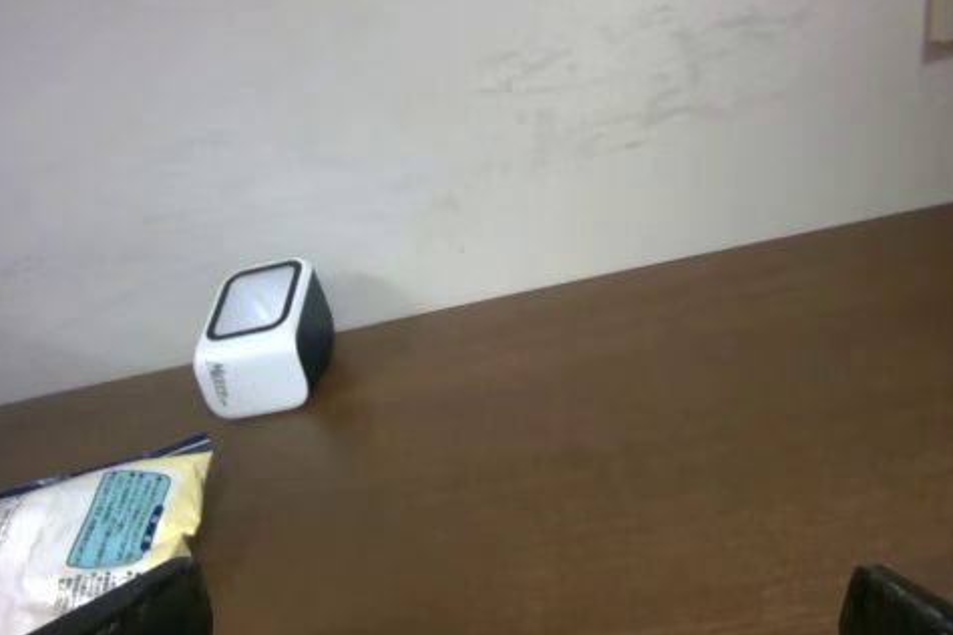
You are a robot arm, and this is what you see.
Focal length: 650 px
Question: Let's figure out how wide the scanner at <262, 342> is.
a: 17.3 inches
b: 2.5 inches
c: 9.1 inches
d: 4.8 inches
Answer: d: 4.8 inches

Question: Work out how far the scanner at <262, 342> is from the camera's viewpoint.
a: 29.5 inches
b: 43.2 inches
c: 20.1 inches
Answer: c: 20.1 inches

Question: What's the distance to the bag at <49, 543> from the camera position?
a: 19.0 inches
b: 39.9 inches
c: 13.1 inches
d: 27.5 inches
Answer: c: 13.1 inches

